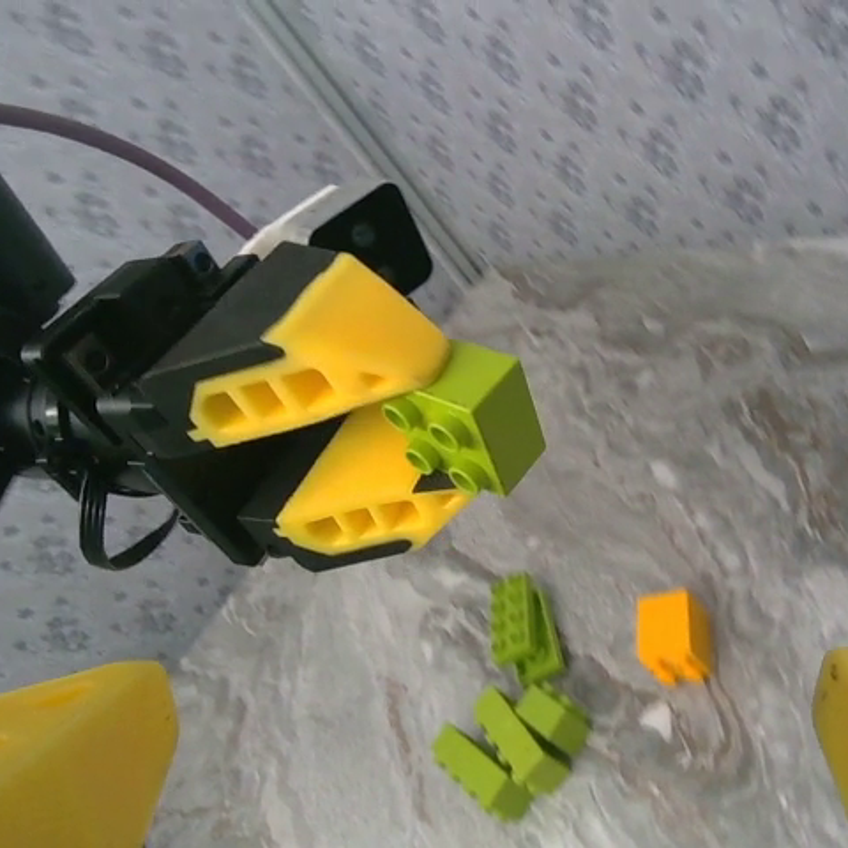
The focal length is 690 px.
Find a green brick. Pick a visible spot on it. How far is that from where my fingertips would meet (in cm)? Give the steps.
Where the fingertips would meet: at (494, 686), depth ≈ 9.3 cm
Green brick: at (470, 424), depth ≈ 15.7 cm
Ahead = object depth − fingertip depth = 15.7 − 9.3 = 6.4 cm
Right of the fingertips ≈ -0.5 cm
Down from the fingertips ≈ -3.5 cm
Straight-line distance = √(ahead² + right² + down²) = √(6.4² + (-0.5)² + (-3.5)²) = 7.3 cm
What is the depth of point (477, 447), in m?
0.162
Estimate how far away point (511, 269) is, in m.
0.880
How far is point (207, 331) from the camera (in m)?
0.168
